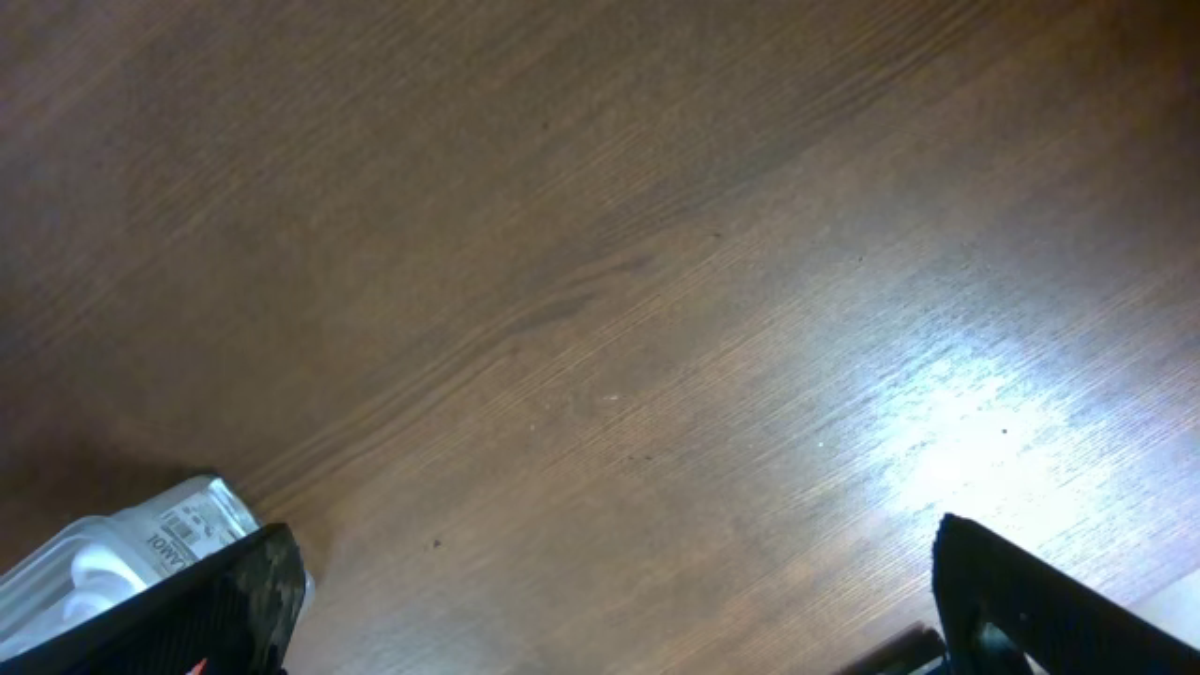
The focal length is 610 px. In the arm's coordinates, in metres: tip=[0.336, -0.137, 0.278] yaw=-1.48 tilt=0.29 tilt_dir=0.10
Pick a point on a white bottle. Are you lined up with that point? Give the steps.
White bottle: pixel (115, 554)
Going straight down, the gripper lands at: (598, 325)
Offset right in the picture ~ -0.241 m
Offset up in the picture ~ -0.105 m
Picture right, in the arm's axes = (cos(yaw), sin(yaw)) = (cos(-1.48), sin(-1.48)) = (0.091, -0.996)
Picture up, in the arm's axes = (-sin(yaw), cos(yaw)) = (0.996, 0.091)
Move = offset right * picture right + offset up * picture up = -0.241 * (0.091, -0.996) + (-0.105) * (0.996, 0.091) = (-0.127, 0.230) m
New position = tip + move = (0.336, -0.137) + (-0.127, 0.230) = (0.209, 0.093) m
Length of the move = sqrt((-0.127)**2 + 0.230**2) = 0.263 m
Lined up (within 0.02 m)? 0.263 >= 0.02, so no
